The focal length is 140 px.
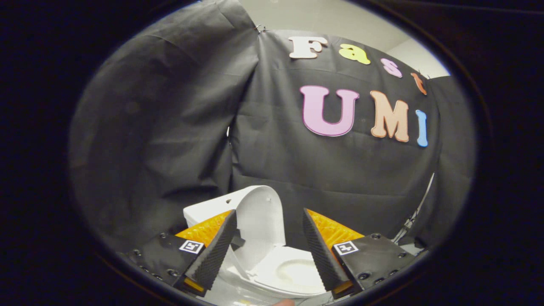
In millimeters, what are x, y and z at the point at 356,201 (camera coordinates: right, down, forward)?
(461, 277, 658)

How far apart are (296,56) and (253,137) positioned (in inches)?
26.44

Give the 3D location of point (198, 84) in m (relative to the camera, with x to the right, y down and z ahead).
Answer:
(-0.324, -0.355, 0.439)

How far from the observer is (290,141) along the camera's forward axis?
2.367 ft

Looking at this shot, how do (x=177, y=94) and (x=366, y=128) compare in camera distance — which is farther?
(x=366, y=128)

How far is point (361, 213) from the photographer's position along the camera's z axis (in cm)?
65.3

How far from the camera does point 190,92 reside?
16.50 inches

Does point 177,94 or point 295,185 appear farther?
point 295,185

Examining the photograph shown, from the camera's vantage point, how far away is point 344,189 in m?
0.672

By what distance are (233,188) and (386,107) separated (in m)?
1.027

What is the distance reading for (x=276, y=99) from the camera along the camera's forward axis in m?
0.726

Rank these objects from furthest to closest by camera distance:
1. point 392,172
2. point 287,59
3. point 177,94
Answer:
point 287,59 > point 392,172 > point 177,94

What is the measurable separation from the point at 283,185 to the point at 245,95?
627 mm

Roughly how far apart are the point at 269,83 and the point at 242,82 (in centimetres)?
16.6

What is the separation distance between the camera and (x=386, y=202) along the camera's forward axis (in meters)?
0.616

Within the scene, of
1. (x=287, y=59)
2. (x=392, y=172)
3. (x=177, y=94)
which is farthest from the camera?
(x=287, y=59)

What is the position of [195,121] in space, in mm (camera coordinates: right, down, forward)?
(-319, -168, 473)

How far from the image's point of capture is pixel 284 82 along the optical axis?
70.2cm

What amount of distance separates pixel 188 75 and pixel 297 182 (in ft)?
2.591

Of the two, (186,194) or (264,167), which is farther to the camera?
(264,167)

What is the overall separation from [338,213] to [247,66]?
1118 mm

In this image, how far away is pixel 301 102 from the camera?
2.274 ft

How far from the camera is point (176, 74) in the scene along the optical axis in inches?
13.16
